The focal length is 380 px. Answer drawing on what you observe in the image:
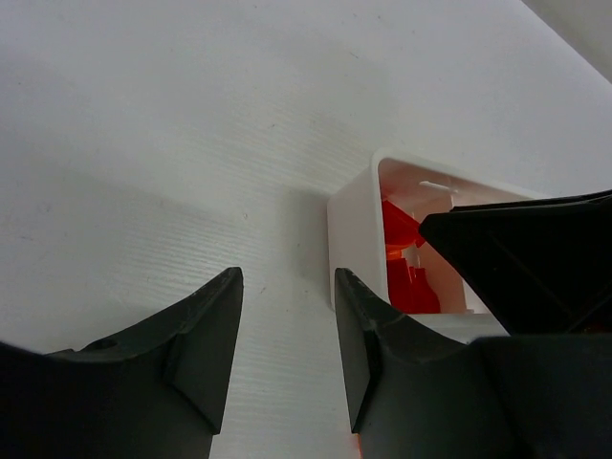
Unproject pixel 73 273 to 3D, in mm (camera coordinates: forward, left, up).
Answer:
(171, 109, -18)

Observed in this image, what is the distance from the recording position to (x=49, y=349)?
16.0 cm

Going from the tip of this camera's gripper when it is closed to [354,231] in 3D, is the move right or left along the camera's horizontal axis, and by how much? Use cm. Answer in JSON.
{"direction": "right", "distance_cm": 3.2}

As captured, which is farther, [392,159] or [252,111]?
[252,111]

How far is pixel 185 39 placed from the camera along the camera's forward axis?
0.758 ft

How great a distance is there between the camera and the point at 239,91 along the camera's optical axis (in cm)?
24.2

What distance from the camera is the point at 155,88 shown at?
0.700ft

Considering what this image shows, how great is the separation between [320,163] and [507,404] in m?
0.240

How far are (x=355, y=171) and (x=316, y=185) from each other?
39mm

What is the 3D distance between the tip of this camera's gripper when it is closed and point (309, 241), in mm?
94

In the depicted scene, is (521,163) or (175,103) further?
(521,163)

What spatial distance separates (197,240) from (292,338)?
0.258ft

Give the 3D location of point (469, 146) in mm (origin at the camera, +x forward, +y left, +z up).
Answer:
(364, -158, 86)

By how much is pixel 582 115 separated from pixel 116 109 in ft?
2.010

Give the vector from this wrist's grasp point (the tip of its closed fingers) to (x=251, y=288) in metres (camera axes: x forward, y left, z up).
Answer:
(0.065, 0.027, -0.014)

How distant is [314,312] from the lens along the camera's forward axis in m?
0.232

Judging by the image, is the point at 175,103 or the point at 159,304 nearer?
the point at 159,304

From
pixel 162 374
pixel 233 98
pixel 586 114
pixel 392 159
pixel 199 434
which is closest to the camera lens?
pixel 162 374

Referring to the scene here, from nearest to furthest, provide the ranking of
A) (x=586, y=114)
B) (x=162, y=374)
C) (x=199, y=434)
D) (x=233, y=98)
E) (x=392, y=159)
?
(x=162, y=374) < (x=199, y=434) < (x=392, y=159) < (x=233, y=98) < (x=586, y=114)

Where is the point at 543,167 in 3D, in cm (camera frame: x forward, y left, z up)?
(43.4, -27.5, 7.9)

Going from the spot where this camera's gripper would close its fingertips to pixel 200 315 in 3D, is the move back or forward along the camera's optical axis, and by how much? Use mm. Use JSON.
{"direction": "back", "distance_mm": 56}

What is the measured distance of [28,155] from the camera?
0.569 ft

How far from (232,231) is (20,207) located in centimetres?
10.0

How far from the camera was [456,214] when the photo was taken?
183 millimetres

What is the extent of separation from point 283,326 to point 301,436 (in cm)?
6.1

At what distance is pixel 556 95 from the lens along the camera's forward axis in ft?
1.654

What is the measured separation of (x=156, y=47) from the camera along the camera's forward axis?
0.220m
